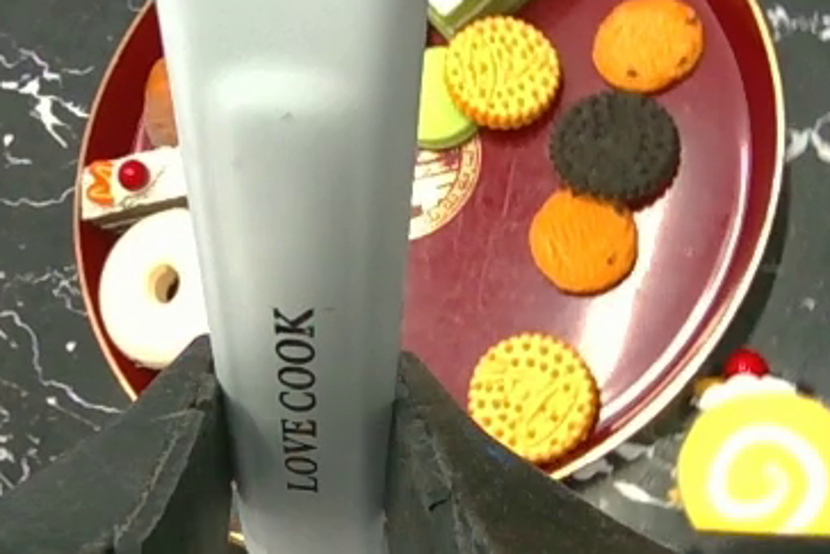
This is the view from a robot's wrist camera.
A sideways reach starts at the sweets and ends at the white handle. Which image direction is that, left or right?
Left
If a spotlight sweeping sideways lit the sweets first and then the white handle, which way was it moving, left or right?
Left
A robot must reject the incorrect claim about distance to the camera. Which does it reject: the sweets is nearer or the white handle is nearer?
The sweets is nearer
